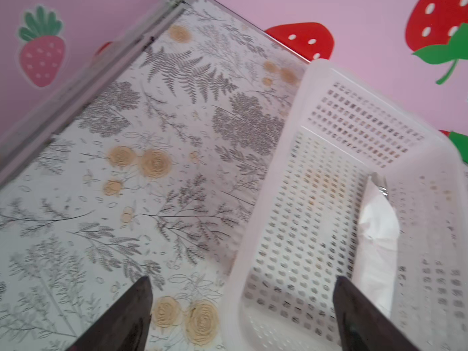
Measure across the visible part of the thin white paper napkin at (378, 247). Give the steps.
Actual size: about 5.7 cm
Endpoints: (358, 245), (397, 249)
Size in the image = sqrt((397 - 358)^2 + (249 - 245)^2) = 39 px
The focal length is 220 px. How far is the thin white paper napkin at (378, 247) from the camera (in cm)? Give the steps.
Depth = focal length * actual size / size in the image = 220 * 5.7 / 39 = 32.2 cm
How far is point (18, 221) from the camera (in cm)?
22.6
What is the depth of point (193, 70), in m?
0.38
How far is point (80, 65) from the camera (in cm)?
34.5
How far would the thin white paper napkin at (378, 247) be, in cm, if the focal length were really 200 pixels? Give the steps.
Depth = focal length * actual size / size in the image = 200 * 5.7 / 39 = 29.2 cm
